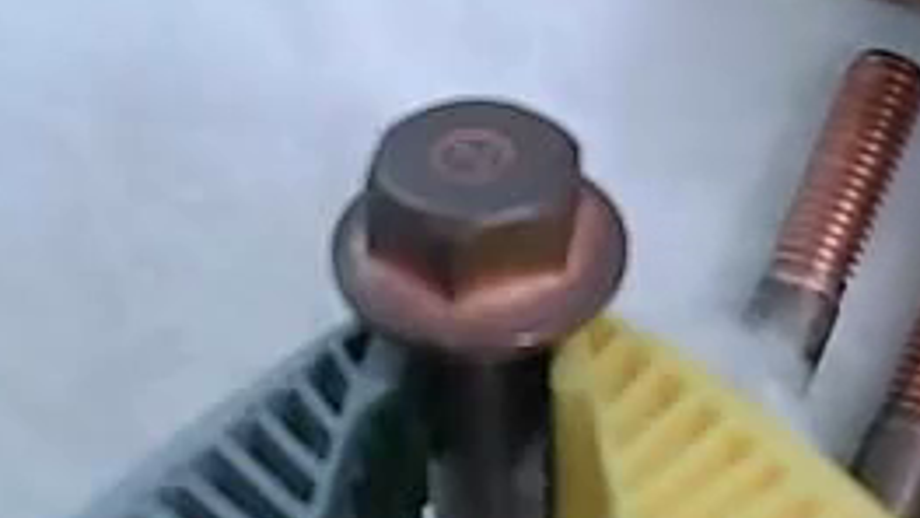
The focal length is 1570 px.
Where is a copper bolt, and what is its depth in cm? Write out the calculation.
Location: (876, 99)
Edges: (785, 329), (895, 56)
Size in the image = √((895 - 785)² + (329 - 56)²) = 294 px
Actual size ≈ 3.4 cm
Depth = focal length · actual size / size in the image = 1570 · 3.4 / 294 = 18.2 cm
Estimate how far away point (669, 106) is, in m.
0.189
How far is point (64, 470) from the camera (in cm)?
18.7
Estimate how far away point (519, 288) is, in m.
0.111
